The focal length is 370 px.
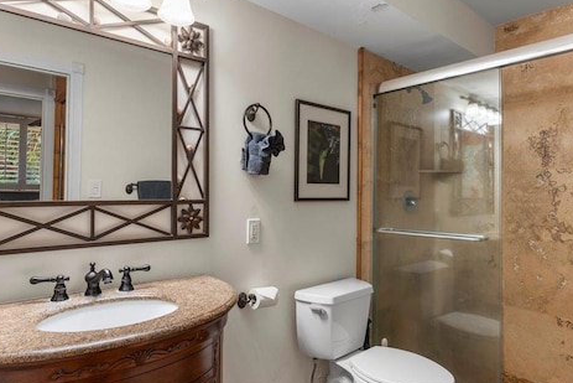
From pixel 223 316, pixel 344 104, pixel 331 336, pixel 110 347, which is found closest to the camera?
pixel 110 347

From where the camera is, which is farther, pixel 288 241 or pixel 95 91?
pixel 288 241

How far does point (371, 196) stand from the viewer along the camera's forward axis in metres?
2.44

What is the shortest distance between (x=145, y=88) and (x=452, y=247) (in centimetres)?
181

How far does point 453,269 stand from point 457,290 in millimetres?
120

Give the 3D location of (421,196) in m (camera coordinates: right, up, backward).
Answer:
(0.85, -0.03, -2.30)

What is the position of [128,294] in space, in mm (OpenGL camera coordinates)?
(-562, -367, -1341)

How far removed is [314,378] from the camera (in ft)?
7.00

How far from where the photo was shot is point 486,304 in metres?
1.96

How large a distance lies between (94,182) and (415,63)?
2.17 metres

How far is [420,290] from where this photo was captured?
2.27m

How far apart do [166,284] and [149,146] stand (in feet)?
1.82

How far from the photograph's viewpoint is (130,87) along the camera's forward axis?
1497 millimetres

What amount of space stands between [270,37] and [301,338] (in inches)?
62.4

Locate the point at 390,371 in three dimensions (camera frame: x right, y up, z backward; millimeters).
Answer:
(480, -825, -1680)

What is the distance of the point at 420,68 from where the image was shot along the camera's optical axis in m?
2.67

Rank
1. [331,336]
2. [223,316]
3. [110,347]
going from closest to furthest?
[110,347], [223,316], [331,336]

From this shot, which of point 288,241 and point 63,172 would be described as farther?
point 288,241

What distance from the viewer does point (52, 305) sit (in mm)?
1197

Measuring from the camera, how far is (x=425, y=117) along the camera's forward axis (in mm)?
2250

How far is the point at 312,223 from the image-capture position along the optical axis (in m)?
2.12

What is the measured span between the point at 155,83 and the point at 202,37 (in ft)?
1.04

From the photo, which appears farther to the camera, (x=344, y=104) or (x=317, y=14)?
(x=344, y=104)
